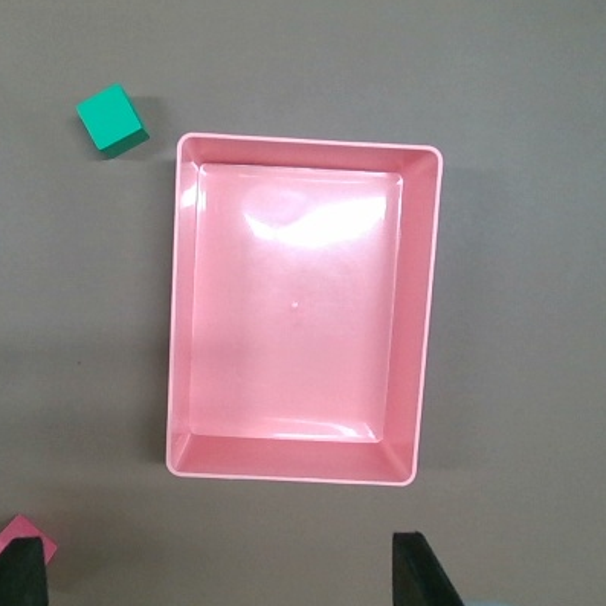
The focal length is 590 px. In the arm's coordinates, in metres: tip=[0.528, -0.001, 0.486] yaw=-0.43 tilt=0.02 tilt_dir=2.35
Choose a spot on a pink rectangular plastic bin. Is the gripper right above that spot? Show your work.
Pink rectangular plastic bin: pixel (301, 464)
Where the gripper would land: (251, 333)
Error right in the image ≈ 0.049 m
Error up in the image ≈ -0.127 m
Image right, in the arm's axes = (cos(yaw), sin(yaw)) = (cos(-0.43), sin(-0.43)) = (0.909, -0.417)
Image up, in the arm's axes = (-sin(yaw), cos(yaw)) = (0.417, 0.909)
Move = error right × image right + error up × image up = 0.049 × (0.909, -0.417) + (-0.127) × (0.417, 0.909) = (-0.008, -0.136) m
Goal = tip + move = (0.528, -0.001) + (-0.008, -0.136) = (0.520, -0.137) m
Length of the move = √((-0.008)² + (-0.136)²) = 0.136 m
Lined up (within 0.02 m)? 0.136 ≥ 0.02, so no
